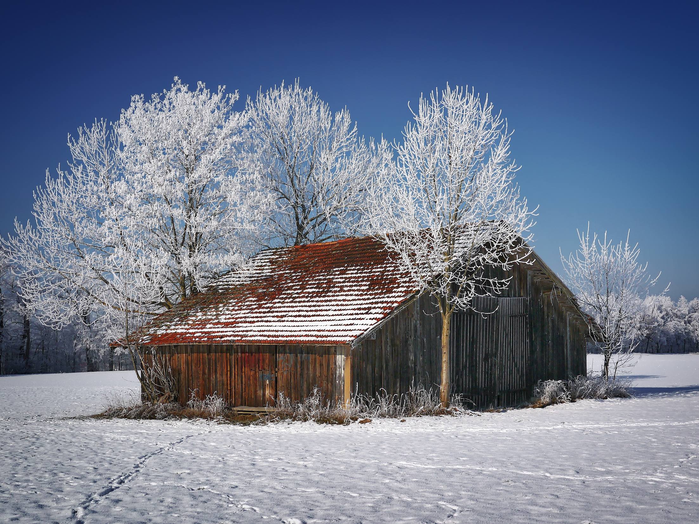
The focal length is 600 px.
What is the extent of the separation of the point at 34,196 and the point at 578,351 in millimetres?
21857

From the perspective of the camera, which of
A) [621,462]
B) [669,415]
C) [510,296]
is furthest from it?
[510,296]

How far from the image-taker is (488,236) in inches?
678

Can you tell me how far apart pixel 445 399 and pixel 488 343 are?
298 centimetres

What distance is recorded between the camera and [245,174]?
26715mm

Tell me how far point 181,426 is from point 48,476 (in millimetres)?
6813

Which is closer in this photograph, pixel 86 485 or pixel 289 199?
pixel 86 485

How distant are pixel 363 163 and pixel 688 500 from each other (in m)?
25.8

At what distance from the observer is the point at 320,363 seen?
16408mm

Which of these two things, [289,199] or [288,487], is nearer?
[288,487]

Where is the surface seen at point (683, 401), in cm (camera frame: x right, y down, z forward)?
(1178, 494, 2079)

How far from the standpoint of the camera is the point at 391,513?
6.95 metres

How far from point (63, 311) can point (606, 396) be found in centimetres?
2079

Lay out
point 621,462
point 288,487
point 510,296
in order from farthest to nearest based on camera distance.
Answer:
point 510,296 > point 621,462 > point 288,487

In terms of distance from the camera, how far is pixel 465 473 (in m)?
9.13

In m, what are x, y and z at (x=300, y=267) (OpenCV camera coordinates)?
(-1.77, 0.21, 21.65)

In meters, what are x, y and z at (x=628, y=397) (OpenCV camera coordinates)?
(10.56, 5.14, 22.39)

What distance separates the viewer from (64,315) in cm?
2288

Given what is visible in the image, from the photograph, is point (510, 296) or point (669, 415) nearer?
point (669, 415)

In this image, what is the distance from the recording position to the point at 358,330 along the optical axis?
15381 millimetres

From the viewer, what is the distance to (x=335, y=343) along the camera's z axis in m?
15.2

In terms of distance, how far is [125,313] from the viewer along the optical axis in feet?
61.6

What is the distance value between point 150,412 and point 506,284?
11875 mm
